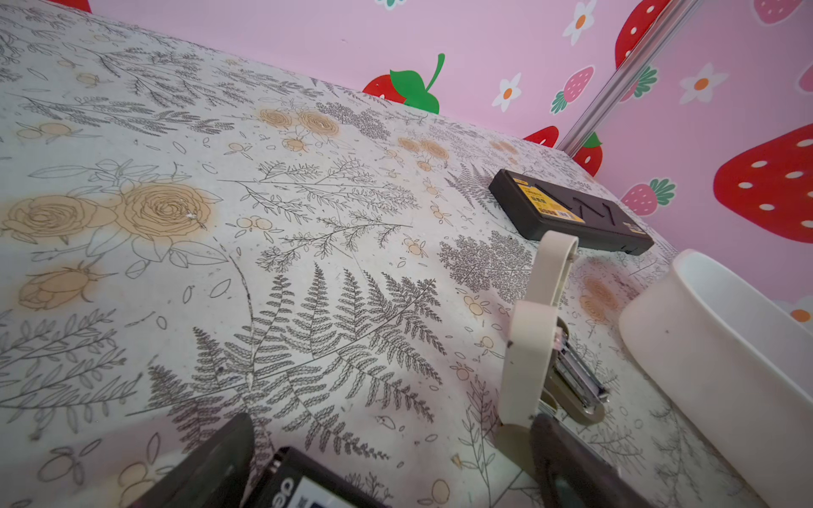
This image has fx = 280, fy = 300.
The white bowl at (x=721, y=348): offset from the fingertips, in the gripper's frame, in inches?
right by 8.5; down by 1.6; forward by 3.1

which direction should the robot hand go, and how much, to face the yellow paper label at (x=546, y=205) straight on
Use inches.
right by 6.8; up by 0.1

